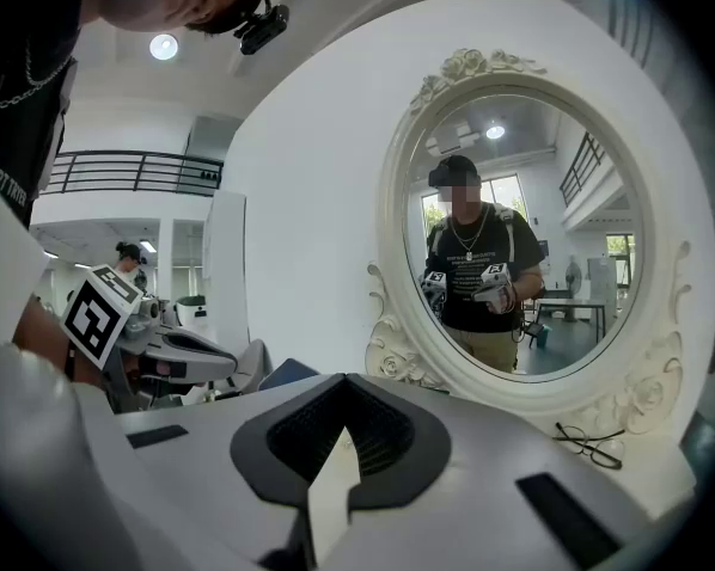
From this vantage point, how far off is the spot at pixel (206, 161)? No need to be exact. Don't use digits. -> two thousand five hundred seventeen millimetres
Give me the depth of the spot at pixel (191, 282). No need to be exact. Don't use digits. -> two thousand nine hundred fifty-one millimetres
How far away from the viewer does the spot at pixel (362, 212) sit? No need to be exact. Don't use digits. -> four hundred forty-six millimetres
